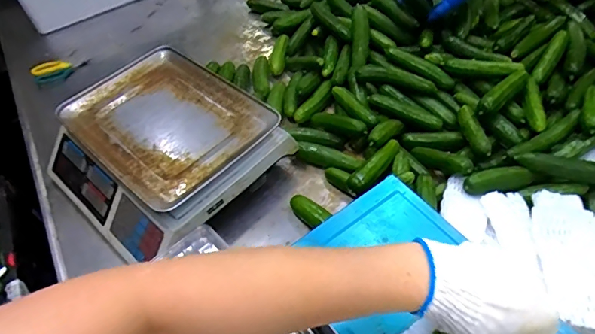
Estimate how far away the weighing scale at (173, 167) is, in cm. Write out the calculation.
Opposite edges: (95, 228), (260, 100)
Real size ~ 35.0 cm
Size in pixels = sqrt((260 - 95)**2 + (228 - 100)**2) = 209 px
Focal length ~ 430 px
Depth = focal length * real size / size in pixels = 430 * 35.0 / 209 = 72.0 cm
